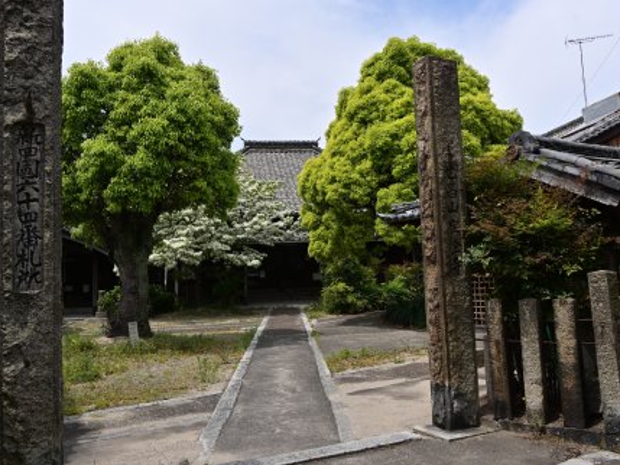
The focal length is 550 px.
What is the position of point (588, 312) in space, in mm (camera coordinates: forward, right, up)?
(6104, 3077, -883)

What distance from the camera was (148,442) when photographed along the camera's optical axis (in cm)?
676

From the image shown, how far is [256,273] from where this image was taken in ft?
94.6

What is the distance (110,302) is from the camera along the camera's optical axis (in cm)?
2097

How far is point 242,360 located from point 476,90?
1215 centimetres

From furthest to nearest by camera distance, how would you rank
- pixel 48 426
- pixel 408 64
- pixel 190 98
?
pixel 408 64 > pixel 190 98 > pixel 48 426

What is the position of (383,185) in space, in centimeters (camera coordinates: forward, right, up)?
(1767, 236, 151)

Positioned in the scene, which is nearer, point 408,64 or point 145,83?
point 145,83

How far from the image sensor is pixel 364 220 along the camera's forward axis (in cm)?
1834

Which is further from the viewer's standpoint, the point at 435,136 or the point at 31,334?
the point at 435,136

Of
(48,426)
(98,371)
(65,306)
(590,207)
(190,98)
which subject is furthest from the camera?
(65,306)

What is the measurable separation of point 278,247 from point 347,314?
7.86 m

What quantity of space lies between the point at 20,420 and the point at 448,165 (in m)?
4.90

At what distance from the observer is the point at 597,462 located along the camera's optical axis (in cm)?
523

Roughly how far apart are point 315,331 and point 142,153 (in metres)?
7.49

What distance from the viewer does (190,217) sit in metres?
24.5

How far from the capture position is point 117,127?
14.4 m

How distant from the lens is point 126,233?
15.2m

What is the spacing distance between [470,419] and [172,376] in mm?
6471

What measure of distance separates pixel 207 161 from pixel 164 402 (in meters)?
7.30

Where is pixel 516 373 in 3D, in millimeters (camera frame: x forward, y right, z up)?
(6828, 2541, -1730)

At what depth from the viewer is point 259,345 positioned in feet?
47.9

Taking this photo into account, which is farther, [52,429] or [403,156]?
[403,156]
